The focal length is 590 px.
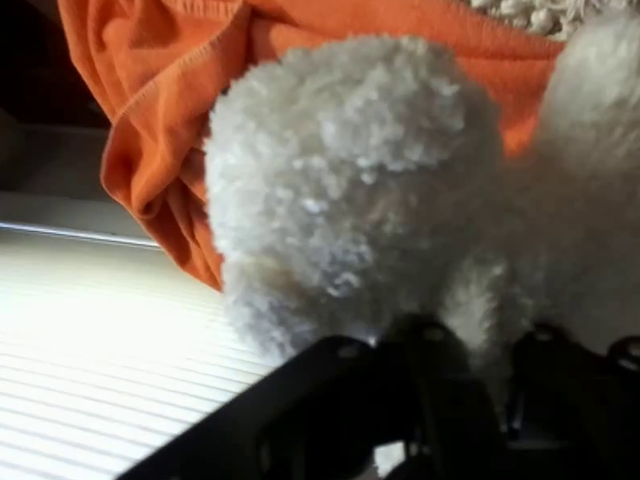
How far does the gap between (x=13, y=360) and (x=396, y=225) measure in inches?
35.25

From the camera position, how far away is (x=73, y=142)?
1.585 metres

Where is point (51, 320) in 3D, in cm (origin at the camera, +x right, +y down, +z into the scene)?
(-42.0, 12.6, 94.2)

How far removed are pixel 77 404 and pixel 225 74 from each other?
558 millimetres

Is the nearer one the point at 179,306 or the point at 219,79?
the point at 219,79

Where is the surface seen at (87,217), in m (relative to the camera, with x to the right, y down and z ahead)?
(-0.465, -0.045, 1.207)

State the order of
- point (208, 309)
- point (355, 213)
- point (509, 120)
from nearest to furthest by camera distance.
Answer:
point (355, 213), point (509, 120), point (208, 309)

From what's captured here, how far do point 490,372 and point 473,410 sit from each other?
0.139ft

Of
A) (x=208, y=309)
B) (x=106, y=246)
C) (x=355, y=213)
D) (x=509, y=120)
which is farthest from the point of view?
(x=106, y=246)

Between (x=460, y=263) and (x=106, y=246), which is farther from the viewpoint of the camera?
(x=106, y=246)

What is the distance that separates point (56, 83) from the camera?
64.40 inches

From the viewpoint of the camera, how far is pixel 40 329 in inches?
36.45

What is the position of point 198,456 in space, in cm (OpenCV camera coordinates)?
(-1.9, 3.3, 9.2)

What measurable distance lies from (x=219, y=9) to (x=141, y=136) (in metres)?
0.165

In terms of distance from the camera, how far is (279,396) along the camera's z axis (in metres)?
0.106

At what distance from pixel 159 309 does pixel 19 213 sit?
49.5cm

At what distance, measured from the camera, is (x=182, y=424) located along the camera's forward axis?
30.28 inches

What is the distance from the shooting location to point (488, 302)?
0.134 metres

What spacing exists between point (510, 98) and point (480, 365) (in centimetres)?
24.1

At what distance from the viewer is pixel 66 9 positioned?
625 millimetres

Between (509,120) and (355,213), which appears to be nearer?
(355,213)

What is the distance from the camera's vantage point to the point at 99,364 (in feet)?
2.820

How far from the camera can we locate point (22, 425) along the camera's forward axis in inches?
30.94
